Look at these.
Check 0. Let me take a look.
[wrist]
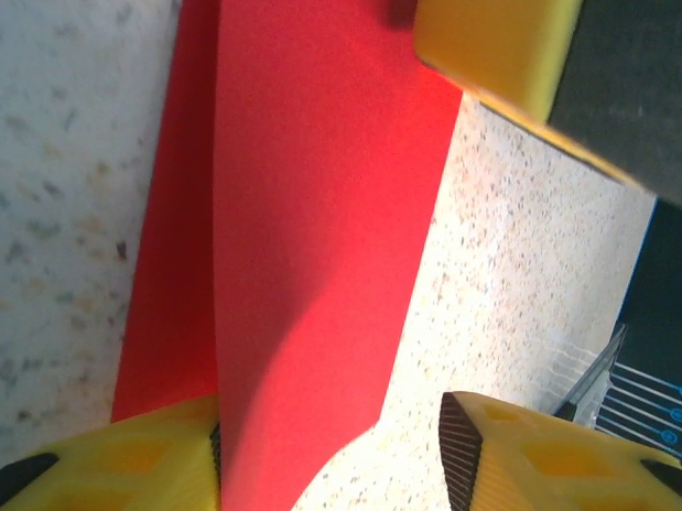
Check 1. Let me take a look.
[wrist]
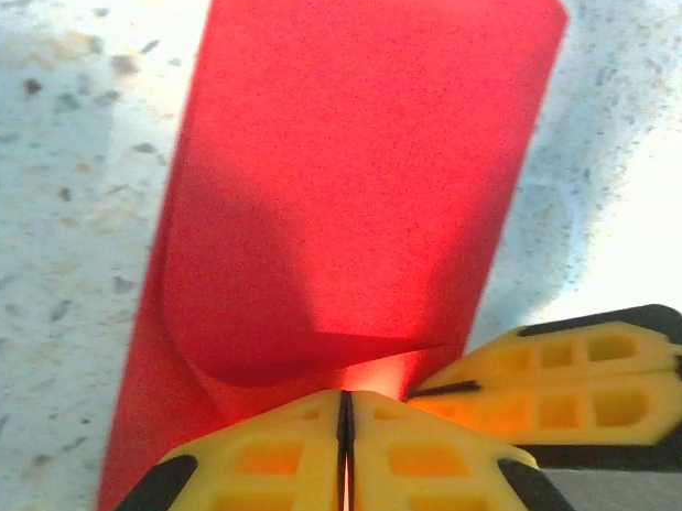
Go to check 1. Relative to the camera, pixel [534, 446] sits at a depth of 0.086 meters.
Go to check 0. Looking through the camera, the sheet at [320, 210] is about 0.108 meters away.
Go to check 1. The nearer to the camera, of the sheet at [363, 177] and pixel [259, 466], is pixel [259, 466].
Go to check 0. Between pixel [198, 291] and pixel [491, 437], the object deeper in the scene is pixel [198, 291].
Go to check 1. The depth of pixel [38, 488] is 0.068 meters.
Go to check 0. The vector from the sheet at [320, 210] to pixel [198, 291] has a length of 0.036 meters.
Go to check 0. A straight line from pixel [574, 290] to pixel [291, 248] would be 0.296 meters long.
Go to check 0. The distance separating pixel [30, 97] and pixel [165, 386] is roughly 0.060 meters.
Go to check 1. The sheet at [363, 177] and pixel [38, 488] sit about 0.079 meters from each other.
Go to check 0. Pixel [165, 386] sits 0.092 meters from the camera.
